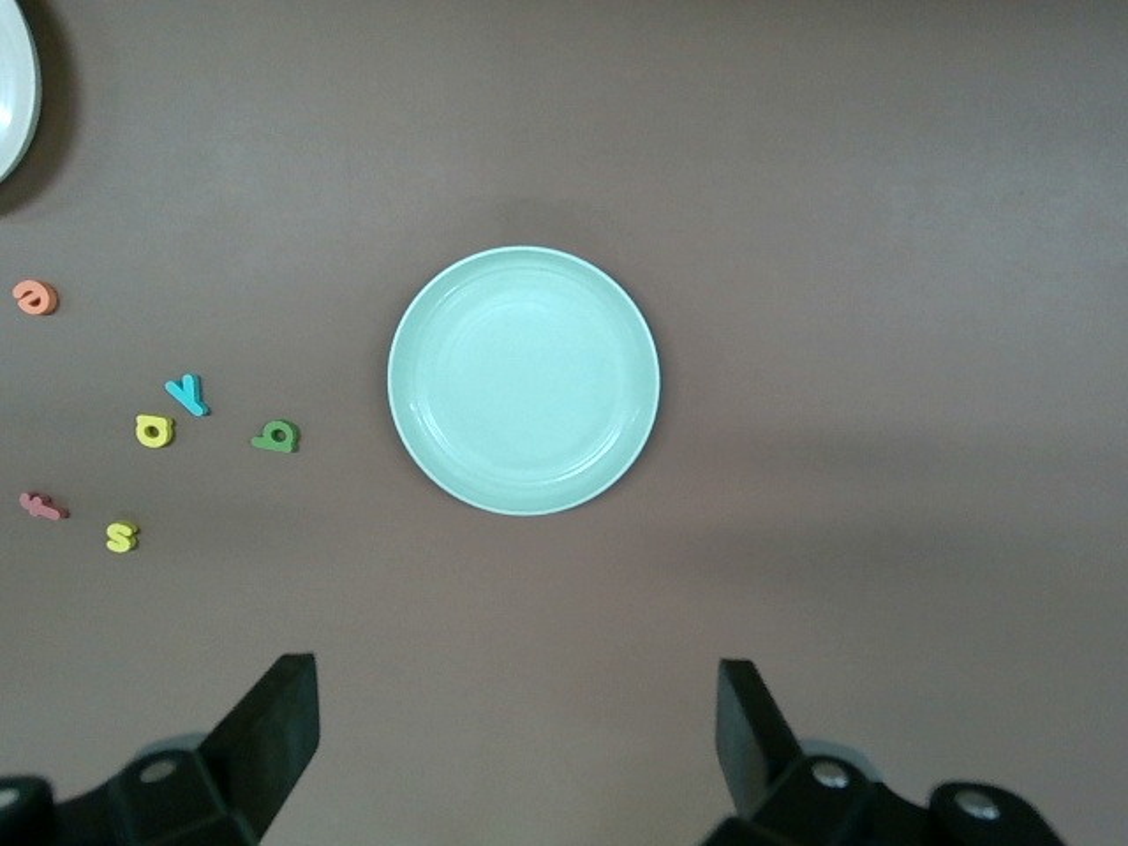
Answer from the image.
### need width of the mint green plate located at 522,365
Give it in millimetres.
198 millimetres

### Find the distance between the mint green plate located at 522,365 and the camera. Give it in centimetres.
51.7 centimetres

